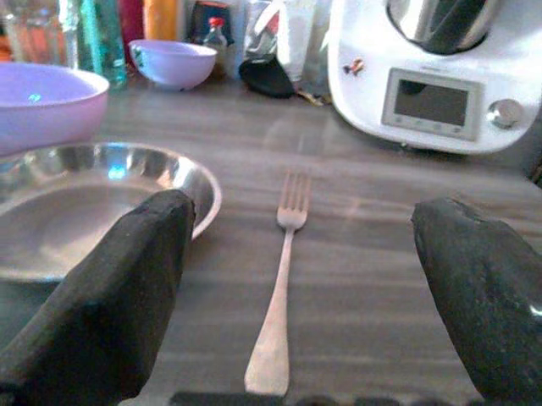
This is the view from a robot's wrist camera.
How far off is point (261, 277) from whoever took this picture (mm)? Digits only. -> 216
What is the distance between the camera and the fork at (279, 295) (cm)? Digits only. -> 20.0
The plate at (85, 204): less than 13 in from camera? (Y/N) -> Y
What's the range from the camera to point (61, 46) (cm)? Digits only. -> 40.6
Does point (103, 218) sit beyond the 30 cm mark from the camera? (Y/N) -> N
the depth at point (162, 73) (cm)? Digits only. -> 53.4
